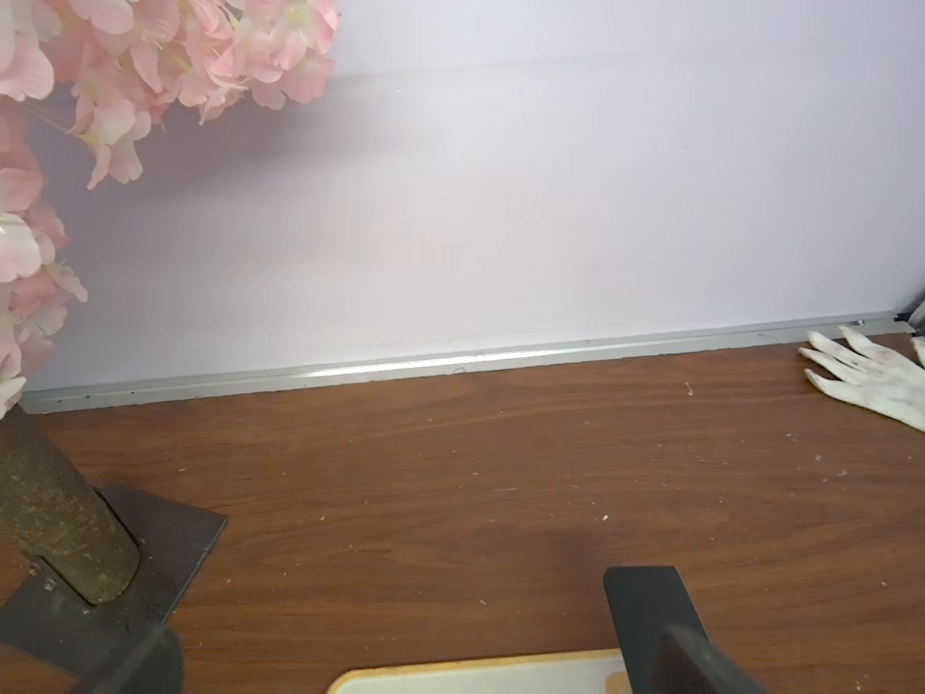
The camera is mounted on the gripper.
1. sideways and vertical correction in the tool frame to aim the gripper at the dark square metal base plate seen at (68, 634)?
10.6 inches to the left, 10.4 inches down
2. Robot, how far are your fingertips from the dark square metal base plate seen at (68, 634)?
16.4 inches
